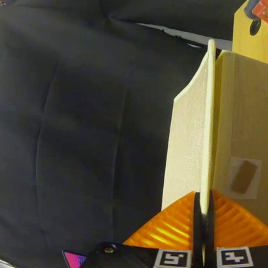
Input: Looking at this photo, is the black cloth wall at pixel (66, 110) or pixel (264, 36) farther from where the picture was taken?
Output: the black cloth wall at pixel (66, 110)
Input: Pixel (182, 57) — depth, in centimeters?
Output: roughly 87.5 cm
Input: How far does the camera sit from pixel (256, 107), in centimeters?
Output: roughly 15.8 cm
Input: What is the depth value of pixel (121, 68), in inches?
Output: roughly 35.8 in
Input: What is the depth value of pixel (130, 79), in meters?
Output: roughly 0.909 m
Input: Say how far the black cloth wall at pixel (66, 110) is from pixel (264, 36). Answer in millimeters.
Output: roughly 844 mm
